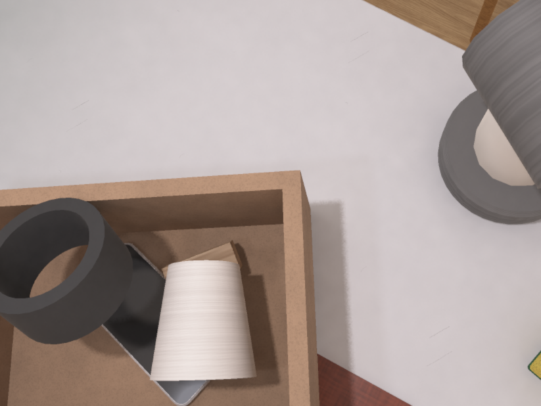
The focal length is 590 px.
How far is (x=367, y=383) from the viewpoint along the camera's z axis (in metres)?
0.505

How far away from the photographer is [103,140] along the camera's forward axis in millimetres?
600

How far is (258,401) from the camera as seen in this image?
1.673 ft

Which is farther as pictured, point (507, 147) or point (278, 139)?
point (278, 139)

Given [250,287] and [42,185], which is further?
[42,185]

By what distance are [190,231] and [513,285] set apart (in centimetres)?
29.6

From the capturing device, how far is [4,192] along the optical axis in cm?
46.3

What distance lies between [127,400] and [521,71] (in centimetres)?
41.7

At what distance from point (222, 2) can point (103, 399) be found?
1.359 ft

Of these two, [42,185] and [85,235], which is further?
[42,185]

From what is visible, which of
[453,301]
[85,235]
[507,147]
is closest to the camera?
[507,147]

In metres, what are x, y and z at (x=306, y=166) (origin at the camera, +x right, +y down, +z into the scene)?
(0.034, -0.035, 0.564)

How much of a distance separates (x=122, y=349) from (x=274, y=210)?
19.4 centimetres

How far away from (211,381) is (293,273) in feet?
0.540

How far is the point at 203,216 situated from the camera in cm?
51.1

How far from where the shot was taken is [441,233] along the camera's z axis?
532 millimetres

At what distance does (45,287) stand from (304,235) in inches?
10.86

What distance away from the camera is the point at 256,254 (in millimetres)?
543

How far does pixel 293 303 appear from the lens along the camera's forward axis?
0.411 m

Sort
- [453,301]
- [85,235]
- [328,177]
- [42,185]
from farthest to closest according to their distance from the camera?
[42,185]
[328,177]
[453,301]
[85,235]

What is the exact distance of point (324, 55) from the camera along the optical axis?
0.592m

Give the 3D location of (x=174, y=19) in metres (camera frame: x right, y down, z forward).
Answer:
(-0.103, -0.196, 0.625)

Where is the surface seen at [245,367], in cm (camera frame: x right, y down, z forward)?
(-1.9, 12.4, 44.2)
